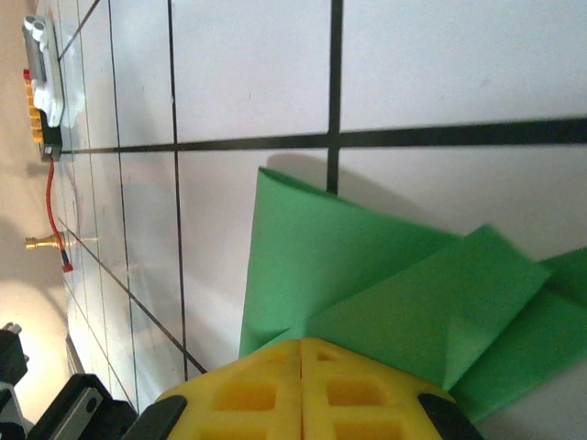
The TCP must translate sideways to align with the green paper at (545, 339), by 37 millimetres right.
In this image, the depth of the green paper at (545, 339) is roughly 55 millimetres.
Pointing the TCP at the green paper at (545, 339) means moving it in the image up.
